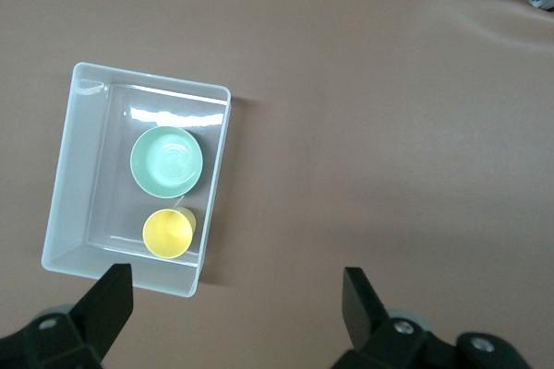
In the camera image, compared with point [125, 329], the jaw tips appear higher.
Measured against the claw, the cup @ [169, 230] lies left.
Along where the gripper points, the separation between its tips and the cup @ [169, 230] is 410 millimeters.
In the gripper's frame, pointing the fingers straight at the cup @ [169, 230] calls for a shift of 140 millimeters to the left and 102 millimeters down.
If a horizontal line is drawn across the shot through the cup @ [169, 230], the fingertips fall below it.
